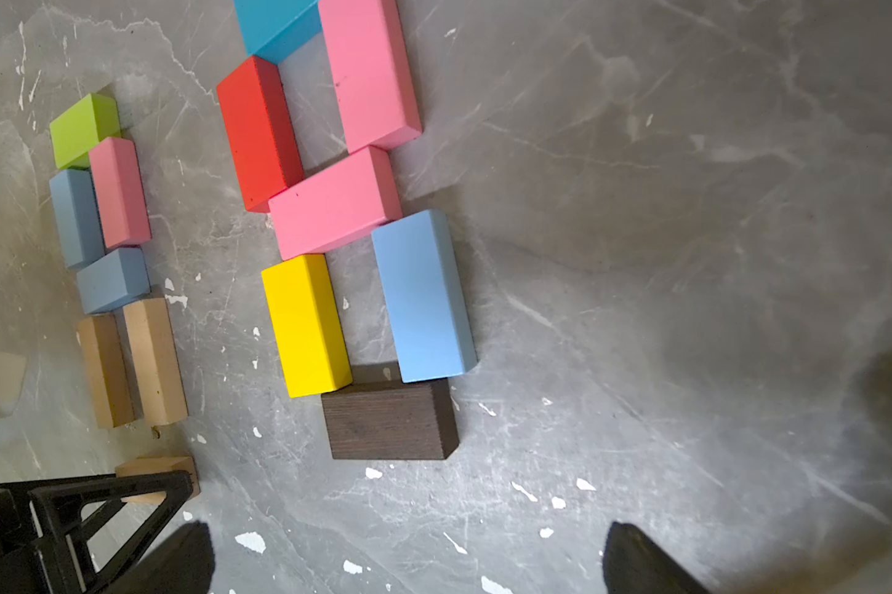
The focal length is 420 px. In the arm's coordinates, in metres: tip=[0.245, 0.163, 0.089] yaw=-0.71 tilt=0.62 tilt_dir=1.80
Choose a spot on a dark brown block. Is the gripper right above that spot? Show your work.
Dark brown block: at (388, 421)
Where the gripper would land: (505, 426)
Error right in the picture ≈ -0.045 m
Error up in the picture ≈ -0.003 m
Picture right, in the arm's axes = (cos(yaw), sin(yaw)) = (cos(-0.71), sin(-0.71)) = (0.758, -0.652)
Picture up, in the arm's axes = (-sin(yaw), cos(yaw)) = (0.652, 0.758)
Move = error right * picture right + error up * picture up = -0.045 * (0.758, -0.652) + (-0.003) * (0.652, 0.758) = (-0.036, 0.027) m
Target = tip + move = (0.245, 0.163) + (-0.036, 0.027) = (0.209, 0.190) m
Length of the move = sqrt((-0.036)^2 + 0.027^2) = 0.045 m
Lined up (within 0.02 m)? 0.045 >= 0.02, so no
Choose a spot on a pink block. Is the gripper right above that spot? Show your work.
Pink block: at (359, 8)
Where the gripper would land: (505, 426)
Error right in the picture ≈ -0.057 m
Error up in the picture ≈ 0.150 m
Picture right, in the arm's axes = (cos(yaw), sin(yaw)) = (cos(-0.71), sin(-0.71)) = (0.758, -0.652)
Picture up, in the arm's axes = (-sin(yaw), cos(yaw)) = (0.652, 0.758)
Move = error right * picture right + error up * picture up = -0.057 * (0.758, -0.652) + 0.150 * (0.652, 0.758) = (0.055, 0.151) m
Target = tip + move = (0.245, 0.163) + (0.055, 0.151) = (0.300, 0.314) m
Length of the move = sqrt(0.055^2 + 0.151^2) = 0.161 m
Lined up (within 0.02 m)? 0.161 >= 0.02, so no
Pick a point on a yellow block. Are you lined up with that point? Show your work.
Yellow block: at (297, 285)
Where the gripper would land: (505, 426)
Error right in the picture ≈ -0.093 m
Error up in the picture ≈ 0.050 m
Picture right, in the arm's axes = (cos(yaw), sin(yaw)) = (cos(-0.71), sin(-0.71)) = (0.758, -0.652)
Picture up, in the arm's axes = (-sin(yaw), cos(yaw)) = (0.652, 0.758)
Move = error right * picture right + error up * picture up = -0.093 * (0.758, -0.652) + 0.050 * (0.652, 0.758) = (-0.038, 0.099) m
Target = tip + move = (0.245, 0.163) + (-0.038, 0.099) = (0.207, 0.262) m
Length of the move = sqrt((-0.038)^2 + 0.099^2) = 0.106 m
Lined up (within 0.02 m)? 0.106 >= 0.02, so no
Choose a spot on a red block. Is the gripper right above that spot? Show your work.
Red block: at (252, 101)
Where the gripper would land: (505, 426)
Error right in the picture ≈ -0.117 m
Error up in the picture ≈ 0.128 m
Picture right, in the arm's axes = (cos(yaw), sin(yaw)) = (cos(-0.71), sin(-0.71)) = (0.758, -0.652)
Picture up, in the arm's axes = (-sin(yaw), cos(yaw)) = (0.652, 0.758)
Move = error right * picture right + error up * picture up = -0.117 * (0.758, -0.652) + 0.128 * (0.652, 0.758) = (-0.005, 0.173) m
Target = tip + move = (0.245, 0.163) + (-0.005, 0.173) = (0.240, 0.336) m
Length of the move = sqrt((-0.005)^2 + 0.173^2) = 0.173 m
Lined up (within 0.02 m)? 0.173 >= 0.02, so no
